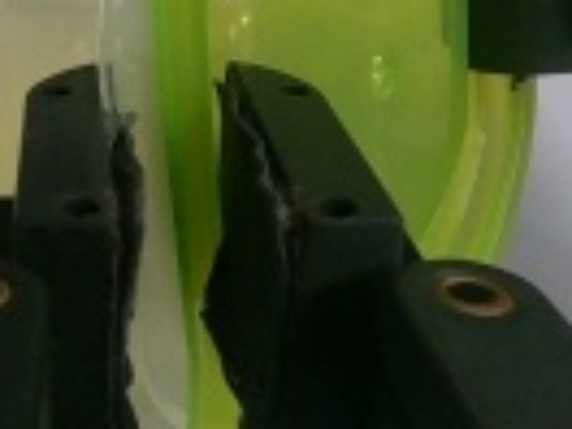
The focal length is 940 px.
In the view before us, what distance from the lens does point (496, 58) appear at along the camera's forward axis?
0.161 metres

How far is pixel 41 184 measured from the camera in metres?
0.080

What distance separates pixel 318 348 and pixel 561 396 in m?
0.022

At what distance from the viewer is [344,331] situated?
3.25 inches

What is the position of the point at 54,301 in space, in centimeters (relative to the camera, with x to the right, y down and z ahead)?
(-1.9, 0.7, 7.7)

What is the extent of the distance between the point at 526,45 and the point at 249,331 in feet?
0.275

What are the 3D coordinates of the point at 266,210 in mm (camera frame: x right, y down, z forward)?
(-2, 0, 87)

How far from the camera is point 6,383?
2.38 inches

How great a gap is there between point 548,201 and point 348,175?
209 mm

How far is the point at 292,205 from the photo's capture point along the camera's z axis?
0.083 metres

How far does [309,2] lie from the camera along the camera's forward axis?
0.142 m

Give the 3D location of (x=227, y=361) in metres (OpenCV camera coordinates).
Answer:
(-0.006, 0.015, 0.100)

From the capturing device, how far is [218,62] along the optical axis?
0.129m

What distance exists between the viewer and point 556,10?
15.2 centimetres

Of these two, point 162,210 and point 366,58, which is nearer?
point 162,210

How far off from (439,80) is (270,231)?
8.6 cm

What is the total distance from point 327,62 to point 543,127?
17.5 centimetres

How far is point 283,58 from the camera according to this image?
0.461 feet
